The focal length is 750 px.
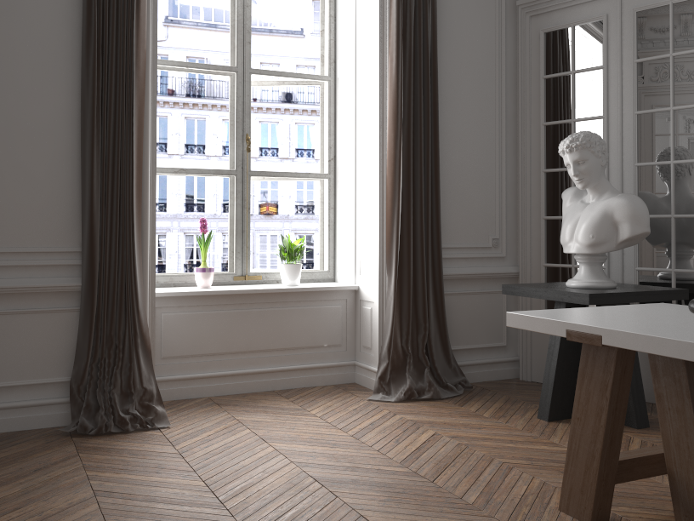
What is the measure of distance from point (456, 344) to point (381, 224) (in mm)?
1038

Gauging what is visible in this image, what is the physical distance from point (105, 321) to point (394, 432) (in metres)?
1.70

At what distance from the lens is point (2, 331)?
161 inches

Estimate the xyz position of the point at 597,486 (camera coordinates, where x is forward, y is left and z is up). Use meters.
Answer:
(2.79, -0.91, -0.82)

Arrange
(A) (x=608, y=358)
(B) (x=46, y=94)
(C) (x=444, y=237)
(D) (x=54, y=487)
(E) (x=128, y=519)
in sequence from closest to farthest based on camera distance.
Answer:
(A) (x=608, y=358) < (E) (x=128, y=519) < (D) (x=54, y=487) < (B) (x=46, y=94) < (C) (x=444, y=237)

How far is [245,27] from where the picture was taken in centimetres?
528

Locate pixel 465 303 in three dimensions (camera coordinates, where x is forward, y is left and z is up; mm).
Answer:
(5374, -845, -303)

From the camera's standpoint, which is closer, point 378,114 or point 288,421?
point 288,421

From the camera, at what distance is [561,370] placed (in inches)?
171

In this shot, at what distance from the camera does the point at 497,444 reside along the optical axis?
12.7 feet

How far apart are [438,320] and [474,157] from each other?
47.4 inches

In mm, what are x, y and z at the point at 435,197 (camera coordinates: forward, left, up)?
(5091, -605, 426)

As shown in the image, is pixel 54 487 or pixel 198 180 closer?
pixel 54 487

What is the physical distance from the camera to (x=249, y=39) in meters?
5.30

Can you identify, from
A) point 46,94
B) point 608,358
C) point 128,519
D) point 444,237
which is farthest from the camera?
point 444,237

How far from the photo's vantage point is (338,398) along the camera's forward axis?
4894 millimetres

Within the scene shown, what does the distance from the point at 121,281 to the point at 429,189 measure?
6.83 feet

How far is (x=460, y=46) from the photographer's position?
5.29 m

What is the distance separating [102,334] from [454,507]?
222 cm

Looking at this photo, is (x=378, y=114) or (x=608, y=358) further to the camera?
(x=378, y=114)

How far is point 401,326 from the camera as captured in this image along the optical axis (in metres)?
5.02

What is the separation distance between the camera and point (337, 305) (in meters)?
5.34

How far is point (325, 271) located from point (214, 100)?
334 cm
